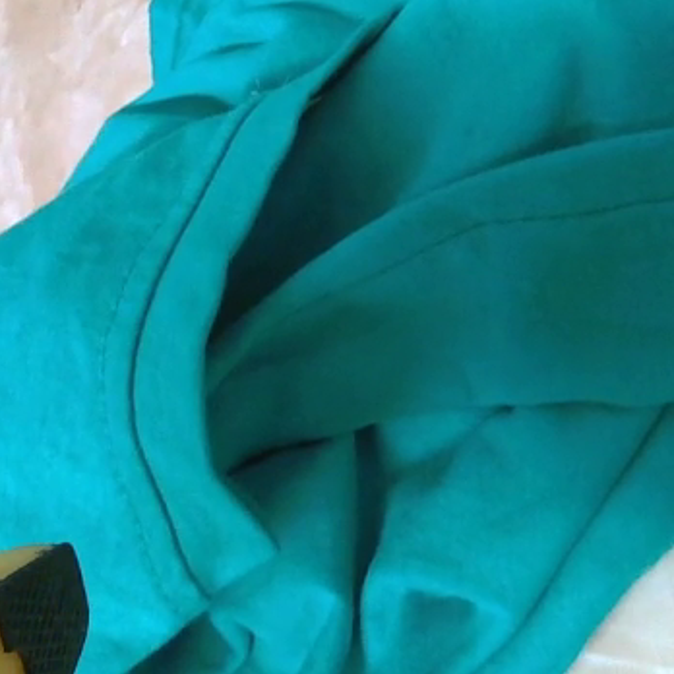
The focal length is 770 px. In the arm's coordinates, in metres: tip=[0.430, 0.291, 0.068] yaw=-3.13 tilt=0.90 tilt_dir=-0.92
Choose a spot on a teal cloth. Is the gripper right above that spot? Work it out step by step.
Teal cloth: pixel (587, 55)
Where the gripper would land: (590, 552)
Offset right in the picture ~ 0.011 m
Offset up in the picture ~ 0.081 m
Picture right, in the arm's axes = (cos(yaw), sin(yaw)) = (cos(-3.13), sin(-3.13)) = (-1.000, -0.012)
Picture up, in the arm's axes = (-sin(yaw), cos(yaw)) = (0.012, -1.000)
Move = offset right * picture right + offset up * picture up = 0.011 * (-1.000, -0.012) + 0.081 * (0.012, -1.000) = (-0.010, -0.081) m
New position = tip + move = (0.430, 0.291) + (-0.010, -0.081) = (0.420, 0.210) m
Length of the move = sqrt((-0.010)**2 + (-0.081)**2) = 0.082 m
Lined up (within 0.02 m)? 0.082 >= 0.02, so no
